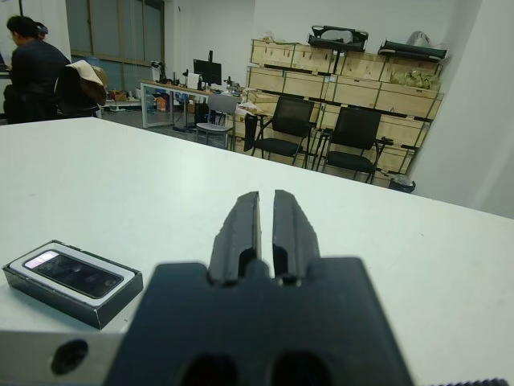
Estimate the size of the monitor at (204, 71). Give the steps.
Physical size ≈ 46.3 cm
Opposite edges: (193, 71), (221, 73)
Size in the image = √((221 - 193)² + (73 - 71)²) = 28 px
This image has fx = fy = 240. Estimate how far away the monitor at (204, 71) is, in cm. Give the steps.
Distance = focal length × physical size / size in the image = 240 × 46.3 / 28 = 396.9 cm
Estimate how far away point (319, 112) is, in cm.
264.2
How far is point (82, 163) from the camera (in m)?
0.482
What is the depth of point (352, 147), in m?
2.520
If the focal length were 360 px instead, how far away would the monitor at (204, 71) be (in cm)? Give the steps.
Distance = focal length × physical size / size in the image = 360 × 46.3 / 28 = 595.3 cm
